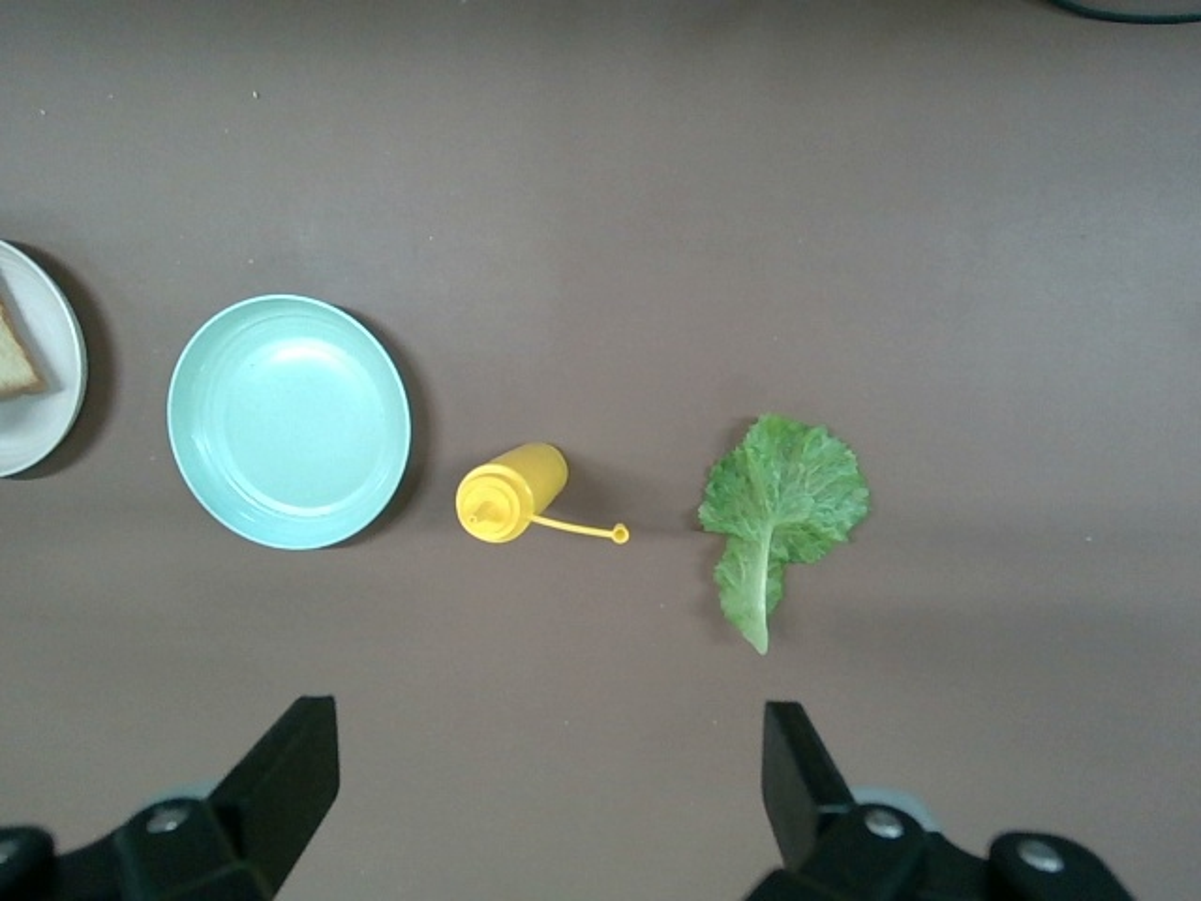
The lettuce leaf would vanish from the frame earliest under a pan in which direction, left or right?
left
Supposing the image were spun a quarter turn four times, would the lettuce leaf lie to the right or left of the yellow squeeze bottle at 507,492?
right
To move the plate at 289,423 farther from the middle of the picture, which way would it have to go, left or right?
left
